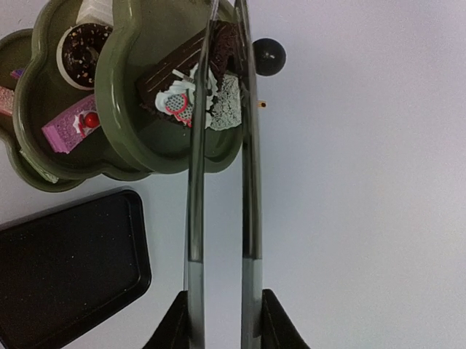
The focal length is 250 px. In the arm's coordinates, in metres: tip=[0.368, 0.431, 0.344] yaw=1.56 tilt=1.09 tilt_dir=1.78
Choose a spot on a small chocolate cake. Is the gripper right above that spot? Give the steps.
Small chocolate cake: pixel (157, 80)
Going straight down, the gripper lands at: (5, 185)
Gap right in the image ≈ 0.050 m
Gap up in the image ≈ 0.095 m
Image right, in the arm's axes = (cos(yaw), sin(yaw)) = (cos(1.56), sin(1.56)) = (0.011, 1.000)
Image up, in the arm's axes = (-sin(yaw), cos(yaw)) = (-1.000, 0.011)
Move = gap right * image right + gap up * image up = 0.050 * (0.011, 1.000) + 0.095 * (-1.000, 0.011) = (-0.094, 0.051) m
Target = tip + move = (0.368, 0.431) + (-0.094, 0.051) = (0.274, 0.482) m
Length of the move = sqrt((-0.094)^2 + 0.051^2) = 0.107 m
Lined up (within 0.02 m)? 0.107 >= 0.02, so no
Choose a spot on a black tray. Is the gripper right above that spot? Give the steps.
Black tray: pixel (75, 265)
Going straight down, the gripper lands at: (5, 185)
Gap right in the image ≈ 0.080 m
Gap up in the image ≈ -0.168 m
Image right, in the arm's axes = (cos(yaw), sin(yaw)) = (cos(1.56), sin(1.56)) = (0.011, 1.000)
Image up, in the arm's axes = (-sin(yaw), cos(yaw)) = (-1.000, 0.011)
Move = gap right * image right + gap up * image up = 0.080 * (0.011, 1.000) + (-0.168) * (-1.000, 0.011) = (0.169, 0.078) m
Target = tip + move = (0.368, 0.431) + (0.169, 0.078) = (0.537, 0.509) m
Length of the move = sqrt(0.169^2 + 0.078^2) = 0.186 m
Lined up (within 0.02 m)? 0.186 >= 0.02, so no
